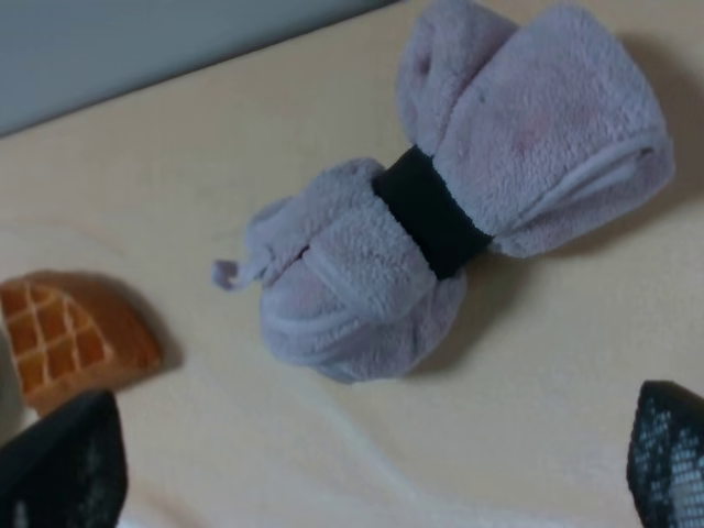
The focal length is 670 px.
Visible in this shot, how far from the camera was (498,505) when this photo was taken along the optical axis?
31.8cm

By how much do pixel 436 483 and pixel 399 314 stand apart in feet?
0.339

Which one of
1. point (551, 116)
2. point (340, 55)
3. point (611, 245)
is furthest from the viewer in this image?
point (340, 55)

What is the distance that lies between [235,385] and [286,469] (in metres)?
0.054

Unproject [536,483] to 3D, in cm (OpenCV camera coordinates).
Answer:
(8.4, 10.1, 31.3)

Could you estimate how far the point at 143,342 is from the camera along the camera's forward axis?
388 millimetres

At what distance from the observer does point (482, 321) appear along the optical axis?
1.085ft

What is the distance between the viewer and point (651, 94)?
24.6 centimetres

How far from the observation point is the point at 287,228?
28.6 centimetres

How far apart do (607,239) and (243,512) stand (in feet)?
0.771

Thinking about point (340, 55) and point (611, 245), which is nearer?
point (611, 245)

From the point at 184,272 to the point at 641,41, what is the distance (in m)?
0.271

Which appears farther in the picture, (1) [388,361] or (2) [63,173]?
(2) [63,173]

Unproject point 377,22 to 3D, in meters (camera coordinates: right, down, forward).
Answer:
(0.013, -0.132, 0.366)

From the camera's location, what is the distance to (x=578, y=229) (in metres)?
0.285

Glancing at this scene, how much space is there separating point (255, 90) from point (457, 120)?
0.521ft

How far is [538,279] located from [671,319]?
0.060 meters

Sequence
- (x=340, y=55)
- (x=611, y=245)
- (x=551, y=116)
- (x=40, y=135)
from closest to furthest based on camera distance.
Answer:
(x=551, y=116)
(x=611, y=245)
(x=340, y=55)
(x=40, y=135)

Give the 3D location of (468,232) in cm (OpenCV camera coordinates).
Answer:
(4.7, -1.4, 27.8)

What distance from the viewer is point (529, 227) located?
279 mm

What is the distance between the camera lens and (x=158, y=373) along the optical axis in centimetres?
39.3

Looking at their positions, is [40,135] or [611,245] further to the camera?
[40,135]

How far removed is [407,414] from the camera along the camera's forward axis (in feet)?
1.110
